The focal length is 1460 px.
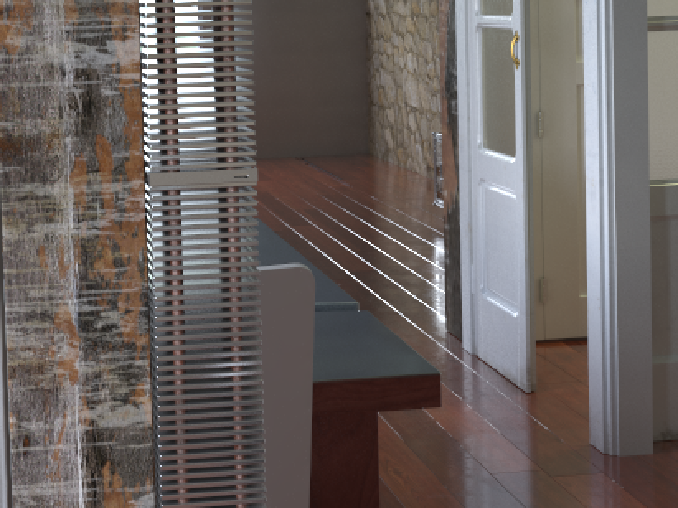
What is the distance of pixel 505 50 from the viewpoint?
4.74m

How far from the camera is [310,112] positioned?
11.5 metres

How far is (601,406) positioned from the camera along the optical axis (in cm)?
414

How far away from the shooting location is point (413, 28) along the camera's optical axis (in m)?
10.2

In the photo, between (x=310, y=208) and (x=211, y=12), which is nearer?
(x=211, y=12)

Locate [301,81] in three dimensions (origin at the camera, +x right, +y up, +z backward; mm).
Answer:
(-293, 1346, -11394)

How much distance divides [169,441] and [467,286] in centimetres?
371

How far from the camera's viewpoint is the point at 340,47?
11.4 metres

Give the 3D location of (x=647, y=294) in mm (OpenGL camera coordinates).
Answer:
(827, -102, -4080)

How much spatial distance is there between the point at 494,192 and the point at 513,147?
25cm

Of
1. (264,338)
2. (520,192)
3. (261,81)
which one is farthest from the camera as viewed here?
(261,81)

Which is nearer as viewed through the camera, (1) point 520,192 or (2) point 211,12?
(2) point 211,12

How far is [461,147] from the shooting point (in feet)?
17.0

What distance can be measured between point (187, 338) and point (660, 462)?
2.77 meters

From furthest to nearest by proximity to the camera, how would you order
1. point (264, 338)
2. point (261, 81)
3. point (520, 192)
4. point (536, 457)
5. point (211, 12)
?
point (261, 81) → point (520, 192) → point (536, 457) → point (264, 338) → point (211, 12)

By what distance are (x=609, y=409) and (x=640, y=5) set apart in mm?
1096

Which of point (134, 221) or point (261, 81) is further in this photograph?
point (261, 81)

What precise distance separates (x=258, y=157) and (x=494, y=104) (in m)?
6.63

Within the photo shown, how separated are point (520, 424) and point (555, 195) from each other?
3.80 ft

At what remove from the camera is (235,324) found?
155 cm

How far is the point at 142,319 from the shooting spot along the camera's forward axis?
156cm

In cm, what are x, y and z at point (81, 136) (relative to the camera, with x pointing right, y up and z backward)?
(-27, 12, -151)

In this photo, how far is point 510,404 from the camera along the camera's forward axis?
463 cm
